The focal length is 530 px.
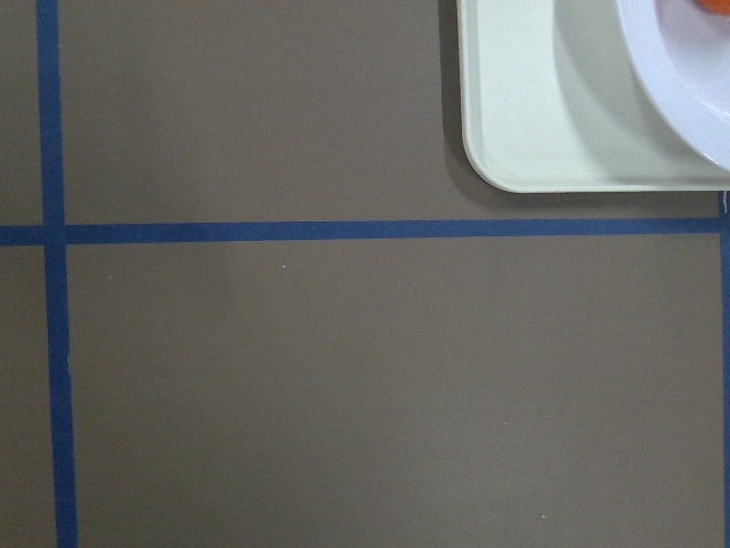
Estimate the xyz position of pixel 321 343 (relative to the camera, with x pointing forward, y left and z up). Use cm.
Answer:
(29.0, 2.4, -3.6)

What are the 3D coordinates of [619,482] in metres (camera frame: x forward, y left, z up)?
(0.322, -0.155, -0.125)

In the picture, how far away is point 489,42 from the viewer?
0.308 metres

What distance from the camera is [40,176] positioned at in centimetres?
26.5

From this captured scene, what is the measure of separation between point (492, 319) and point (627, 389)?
0.099 metres

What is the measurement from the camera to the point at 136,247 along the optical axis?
0.273 meters

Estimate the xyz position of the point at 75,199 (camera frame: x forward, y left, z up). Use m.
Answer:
(0.268, 0.146, 0.039)

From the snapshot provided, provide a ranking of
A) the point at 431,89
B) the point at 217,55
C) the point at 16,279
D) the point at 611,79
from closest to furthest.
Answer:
the point at 16,279 → the point at 217,55 → the point at 431,89 → the point at 611,79

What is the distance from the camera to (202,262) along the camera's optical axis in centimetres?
27.9

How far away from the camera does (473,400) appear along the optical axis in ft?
1.005

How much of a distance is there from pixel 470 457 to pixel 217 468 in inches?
5.54

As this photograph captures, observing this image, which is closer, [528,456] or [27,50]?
[27,50]

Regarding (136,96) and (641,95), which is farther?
(641,95)

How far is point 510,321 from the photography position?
12.27 inches

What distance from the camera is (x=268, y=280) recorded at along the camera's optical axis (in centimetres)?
28.5

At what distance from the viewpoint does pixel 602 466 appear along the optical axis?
0.321 metres

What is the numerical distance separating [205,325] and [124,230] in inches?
2.51

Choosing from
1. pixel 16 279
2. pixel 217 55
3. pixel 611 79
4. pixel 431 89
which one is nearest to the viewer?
pixel 16 279

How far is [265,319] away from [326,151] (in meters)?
0.098

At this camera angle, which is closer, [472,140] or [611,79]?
[472,140]

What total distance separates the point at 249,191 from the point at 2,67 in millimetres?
133

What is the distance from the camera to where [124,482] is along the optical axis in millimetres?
269

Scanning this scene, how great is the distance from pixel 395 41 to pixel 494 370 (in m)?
0.197
